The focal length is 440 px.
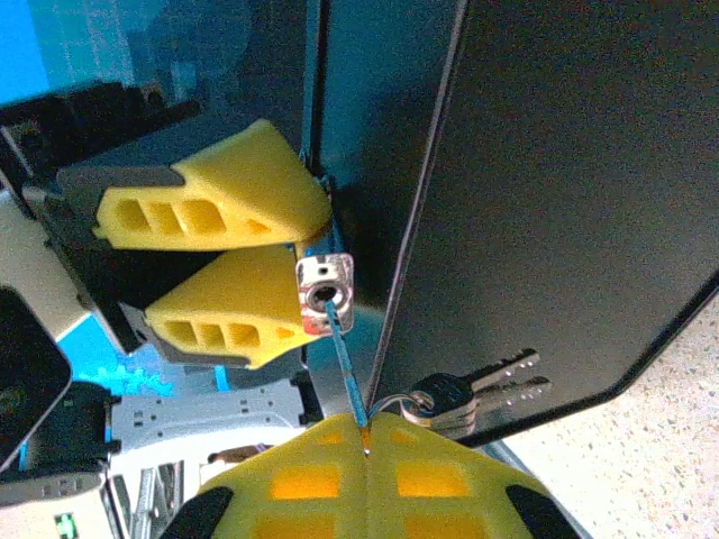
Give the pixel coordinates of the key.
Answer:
(348,371)

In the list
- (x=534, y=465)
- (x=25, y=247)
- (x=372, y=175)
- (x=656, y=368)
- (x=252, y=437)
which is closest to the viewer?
(x=372, y=175)

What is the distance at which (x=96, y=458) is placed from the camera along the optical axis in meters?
0.41

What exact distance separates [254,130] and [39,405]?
0.345 ft

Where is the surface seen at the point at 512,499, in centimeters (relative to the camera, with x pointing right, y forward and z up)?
(2.1, 5.9, -3.0)

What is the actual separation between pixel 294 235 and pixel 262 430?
0.42 metres

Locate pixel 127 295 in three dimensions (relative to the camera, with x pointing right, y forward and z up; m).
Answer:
(-0.083, 0.155, -0.008)

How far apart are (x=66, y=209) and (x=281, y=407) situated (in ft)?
1.35

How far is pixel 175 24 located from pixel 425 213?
0.70 m

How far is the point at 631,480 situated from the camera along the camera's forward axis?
0.26 m

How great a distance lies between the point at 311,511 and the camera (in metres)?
0.06

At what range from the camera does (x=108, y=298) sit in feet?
0.50

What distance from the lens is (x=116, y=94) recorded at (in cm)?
14.6

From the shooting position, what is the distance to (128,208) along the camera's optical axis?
0.409 feet

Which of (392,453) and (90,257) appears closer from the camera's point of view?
(392,453)

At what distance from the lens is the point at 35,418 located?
0.13m

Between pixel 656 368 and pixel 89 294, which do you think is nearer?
pixel 89 294

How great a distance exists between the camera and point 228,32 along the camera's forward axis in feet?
2.17
